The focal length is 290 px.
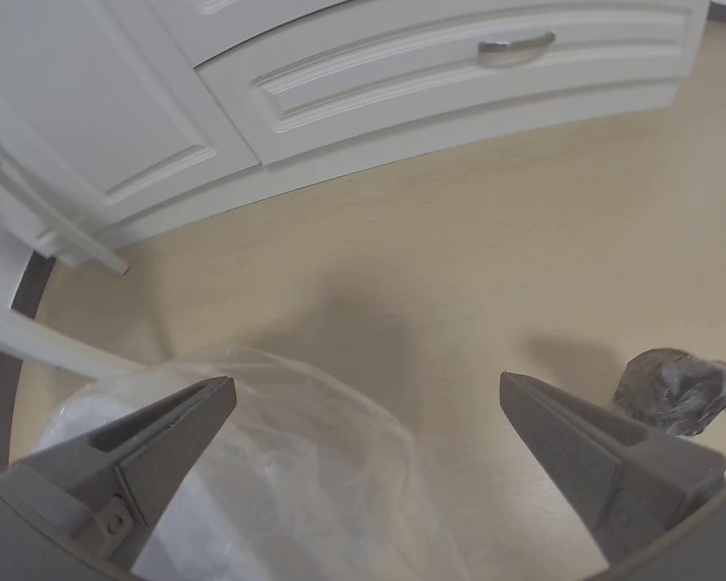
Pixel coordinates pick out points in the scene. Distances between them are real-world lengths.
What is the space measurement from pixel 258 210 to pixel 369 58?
1.075ft

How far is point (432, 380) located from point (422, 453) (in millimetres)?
79

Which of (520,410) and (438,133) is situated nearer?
(520,410)

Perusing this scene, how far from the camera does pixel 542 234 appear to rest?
334 millimetres

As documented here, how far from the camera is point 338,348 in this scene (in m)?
0.359

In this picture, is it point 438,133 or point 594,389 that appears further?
point 438,133

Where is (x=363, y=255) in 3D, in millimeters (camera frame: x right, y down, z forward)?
(1, -48, 399)

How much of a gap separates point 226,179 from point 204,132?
0.343 feet

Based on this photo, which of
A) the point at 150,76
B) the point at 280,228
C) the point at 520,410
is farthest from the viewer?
the point at 280,228

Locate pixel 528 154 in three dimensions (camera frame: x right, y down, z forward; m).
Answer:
(0.264, -0.205, 0.383)

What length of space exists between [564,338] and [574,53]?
0.381 metres

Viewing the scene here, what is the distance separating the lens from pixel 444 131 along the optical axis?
39.5cm

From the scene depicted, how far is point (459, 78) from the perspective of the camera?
1.001 feet

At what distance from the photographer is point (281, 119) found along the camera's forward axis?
1.136ft

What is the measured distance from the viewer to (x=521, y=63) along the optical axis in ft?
0.919

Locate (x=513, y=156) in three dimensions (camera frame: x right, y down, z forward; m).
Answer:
(0.239, -0.201, 0.388)

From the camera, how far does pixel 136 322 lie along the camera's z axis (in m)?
0.476

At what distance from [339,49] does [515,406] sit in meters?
0.370

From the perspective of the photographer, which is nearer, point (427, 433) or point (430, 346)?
point (427, 433)

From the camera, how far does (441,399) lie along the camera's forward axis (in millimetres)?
304

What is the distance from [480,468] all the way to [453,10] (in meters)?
0.492

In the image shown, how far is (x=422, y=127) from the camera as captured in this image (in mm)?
385

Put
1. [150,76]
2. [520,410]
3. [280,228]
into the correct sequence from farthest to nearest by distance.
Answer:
[280,228]
[150,76]
[520,410]
